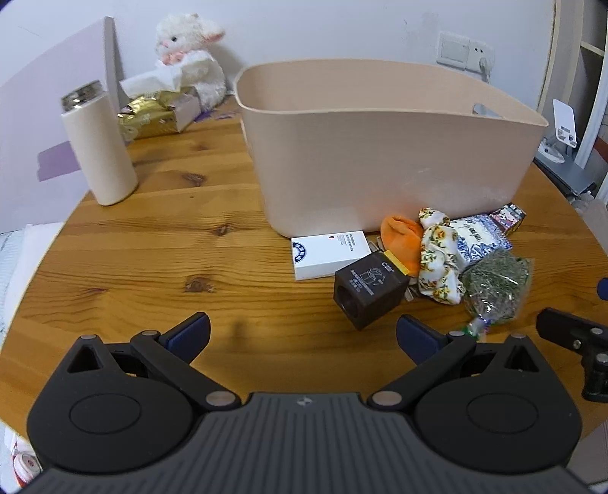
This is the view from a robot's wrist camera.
Q1. The spot at pixel <311, 151> — depth? Tell me briefly.
A1. Approximately 163 mm.

Q2. If I'm looking through this camera, how far away is the spot at pixel <161, 32>? Tell me briefly.
A2. Around 382 mm.

Q3. Which one is deeper in the image, the spot at pixel <363, 306> or the spot at pixel <171, 211>? Answer in a sentence.
A3. The spot at pixel <171, 211> is the farther one.

Q4. Estimate how far from the lens the spot at pixel <491, 173> is. Tell me briefly.
A4. Around 200 mm.

Q5. In this picture, how far from the camera is the spot at pixel <525, 168>? Answer in a sentence.
A5. It's about 204 mm away.

Q6. In this picture, how far from the camera is the spot at pixel <357, 290>? Tell me briefly.
A6. 166 mm, roughly.

